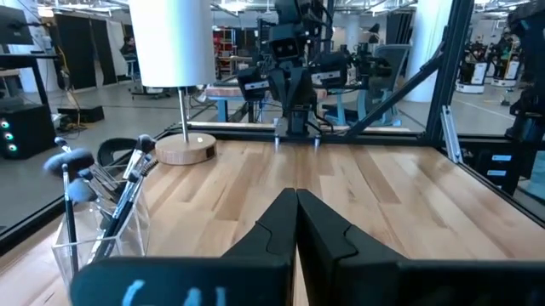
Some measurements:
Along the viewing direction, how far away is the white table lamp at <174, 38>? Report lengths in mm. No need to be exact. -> 534
